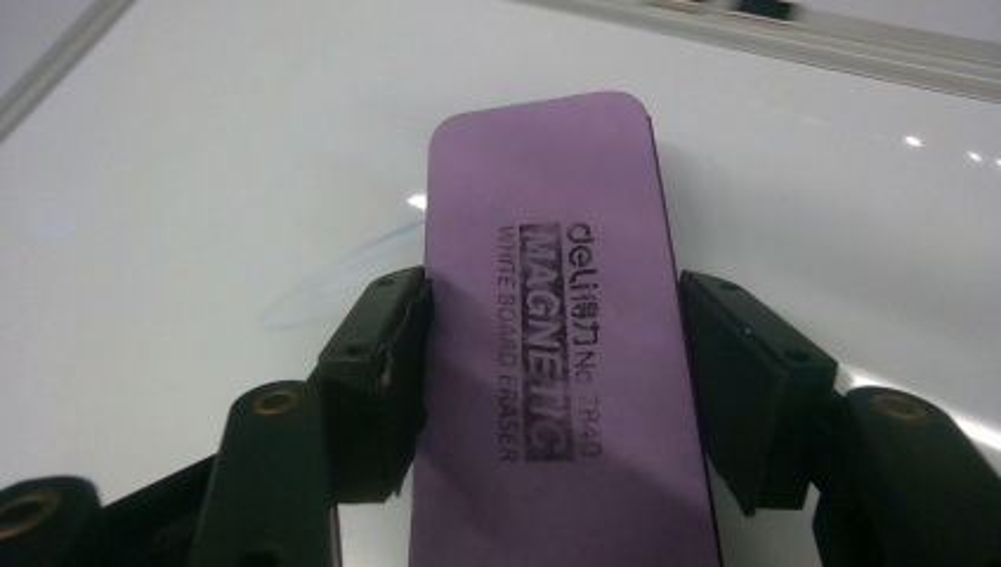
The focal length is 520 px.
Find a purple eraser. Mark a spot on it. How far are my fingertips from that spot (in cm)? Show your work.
Where the fingertips would meet: at (540, 313), depth ≈ 11.2 cm
Purple eraser: at (560, 466), depth ≈ 7.8 cm
Forward = object depth - fingertip depth = 7.8 - 11.2 = -3.4 cm
Right of the fingertips ≈ 0.0 cm
Down from the fingertips ≈ 2.1 cm
Total distance = √(forward² + right² + down²) = √((-3.4)² + 0.0² + 2.1²) = 4.0 cm
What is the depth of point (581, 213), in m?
0.092
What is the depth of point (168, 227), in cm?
16.5
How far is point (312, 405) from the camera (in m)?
0.064
